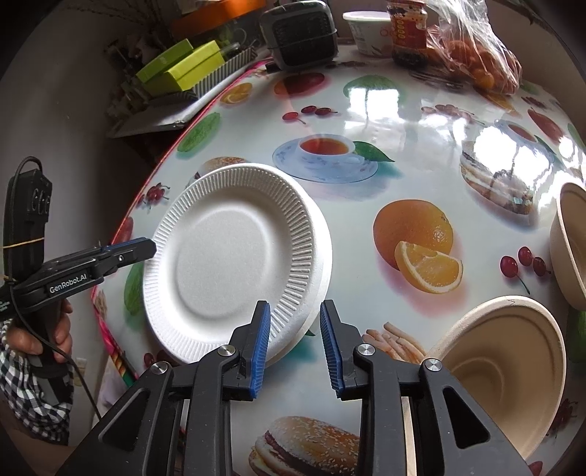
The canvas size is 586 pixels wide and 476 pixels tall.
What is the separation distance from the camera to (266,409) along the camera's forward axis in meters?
0.133

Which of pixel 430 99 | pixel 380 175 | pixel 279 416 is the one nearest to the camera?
pixel 279 416

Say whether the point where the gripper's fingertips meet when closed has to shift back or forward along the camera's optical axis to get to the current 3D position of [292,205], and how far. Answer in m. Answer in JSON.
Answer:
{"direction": "forward", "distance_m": 0.029}

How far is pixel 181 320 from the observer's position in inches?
6.61

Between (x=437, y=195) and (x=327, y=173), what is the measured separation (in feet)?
0.331

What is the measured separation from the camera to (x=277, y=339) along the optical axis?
129 mm

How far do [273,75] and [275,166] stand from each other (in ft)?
0.840

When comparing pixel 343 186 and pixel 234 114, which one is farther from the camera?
pixel 234 114

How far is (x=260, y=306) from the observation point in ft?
0.364

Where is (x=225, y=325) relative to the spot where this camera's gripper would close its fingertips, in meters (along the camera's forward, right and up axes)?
(0.027, -0.051, -0.021)

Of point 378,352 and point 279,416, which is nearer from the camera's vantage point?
point 378,352

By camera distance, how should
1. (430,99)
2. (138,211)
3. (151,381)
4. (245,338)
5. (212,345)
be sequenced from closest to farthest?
(151,381) < (245,338) < (212,345) < (430,99) < (138,211)

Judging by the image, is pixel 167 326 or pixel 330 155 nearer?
pixel 167 326

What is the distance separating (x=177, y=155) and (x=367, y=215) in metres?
0.296

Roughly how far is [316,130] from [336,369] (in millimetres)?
233

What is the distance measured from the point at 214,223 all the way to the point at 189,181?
11.5 cm

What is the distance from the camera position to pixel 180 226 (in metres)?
0.199

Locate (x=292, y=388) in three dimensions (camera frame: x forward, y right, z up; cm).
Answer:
(13.6, 0.0, -9.7)

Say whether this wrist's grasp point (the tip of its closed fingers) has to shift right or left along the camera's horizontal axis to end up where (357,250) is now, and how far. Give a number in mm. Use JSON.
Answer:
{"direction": "right", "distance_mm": 47}

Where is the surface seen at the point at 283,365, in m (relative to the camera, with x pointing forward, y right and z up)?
(0.144, -0.006, -0.082)

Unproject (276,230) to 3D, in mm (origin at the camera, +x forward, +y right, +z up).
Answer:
(166, -12, 13)

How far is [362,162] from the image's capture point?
19.1 centimetres

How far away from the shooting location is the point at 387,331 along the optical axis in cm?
13.3

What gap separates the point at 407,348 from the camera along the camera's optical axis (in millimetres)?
124

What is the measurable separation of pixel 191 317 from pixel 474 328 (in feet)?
0.659

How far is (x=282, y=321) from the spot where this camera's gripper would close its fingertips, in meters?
0.012

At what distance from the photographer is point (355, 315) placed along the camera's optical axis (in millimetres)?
144
